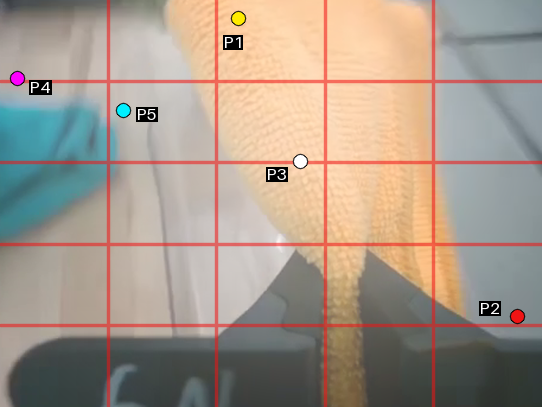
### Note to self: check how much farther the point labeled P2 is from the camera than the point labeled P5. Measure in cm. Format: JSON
{"result_cm": 80.3}

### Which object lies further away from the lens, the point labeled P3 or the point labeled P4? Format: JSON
{"result": "point labeled P4"}

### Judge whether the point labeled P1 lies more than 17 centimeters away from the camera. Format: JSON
{"result": false}

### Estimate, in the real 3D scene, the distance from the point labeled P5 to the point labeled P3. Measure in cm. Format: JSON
{"result_cm": 32.0}

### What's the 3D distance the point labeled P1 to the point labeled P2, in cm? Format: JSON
{"result_cm": 138.0}

